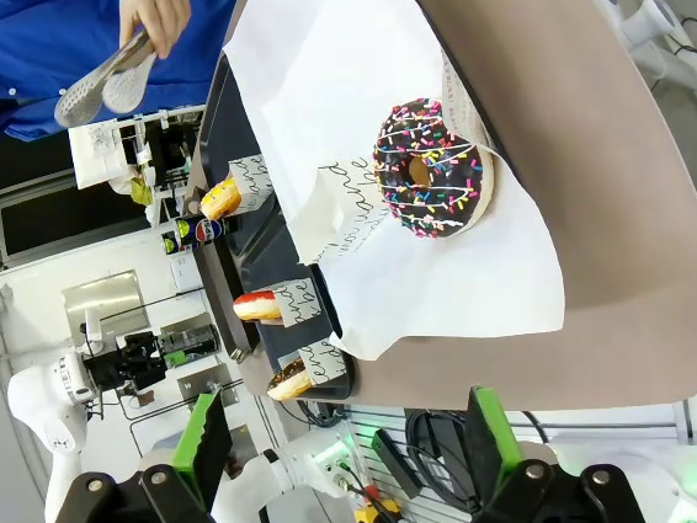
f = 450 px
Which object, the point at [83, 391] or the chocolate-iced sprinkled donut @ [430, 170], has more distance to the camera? the point at [83, 391]
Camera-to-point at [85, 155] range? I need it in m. 2.297 m
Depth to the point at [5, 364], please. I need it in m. 2.482 m
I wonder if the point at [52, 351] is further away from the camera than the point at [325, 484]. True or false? true
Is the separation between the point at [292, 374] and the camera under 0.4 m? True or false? false
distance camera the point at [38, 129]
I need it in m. 0.672 m
